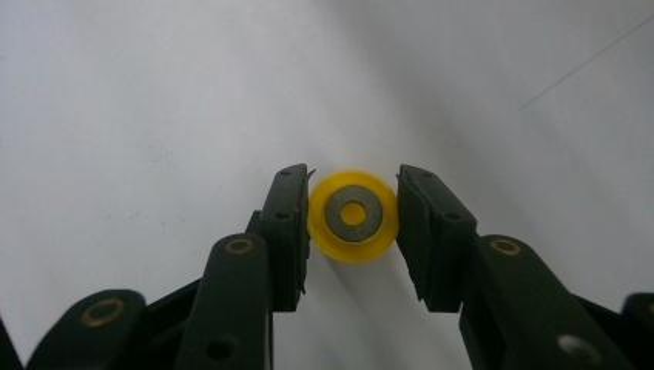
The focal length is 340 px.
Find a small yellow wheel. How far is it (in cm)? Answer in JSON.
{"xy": [352, 222], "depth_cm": 8.9}
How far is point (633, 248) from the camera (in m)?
0.12
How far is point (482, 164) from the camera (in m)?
0.13
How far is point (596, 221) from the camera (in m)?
0.12
